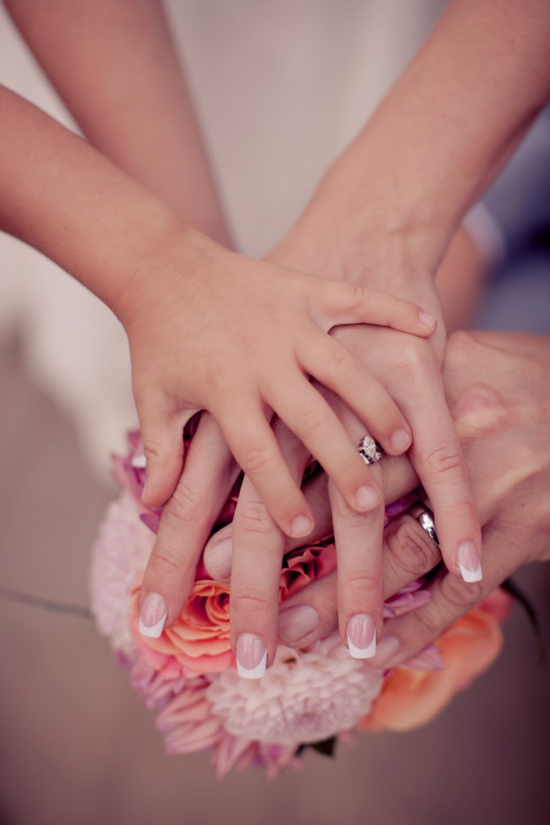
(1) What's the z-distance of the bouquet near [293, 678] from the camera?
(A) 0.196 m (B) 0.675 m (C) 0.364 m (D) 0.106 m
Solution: C
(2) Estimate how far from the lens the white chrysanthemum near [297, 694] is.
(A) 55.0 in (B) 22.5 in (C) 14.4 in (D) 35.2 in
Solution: C
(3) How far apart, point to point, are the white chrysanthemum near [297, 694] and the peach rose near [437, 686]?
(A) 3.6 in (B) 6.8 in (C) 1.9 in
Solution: A
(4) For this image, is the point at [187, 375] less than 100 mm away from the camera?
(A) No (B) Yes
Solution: A
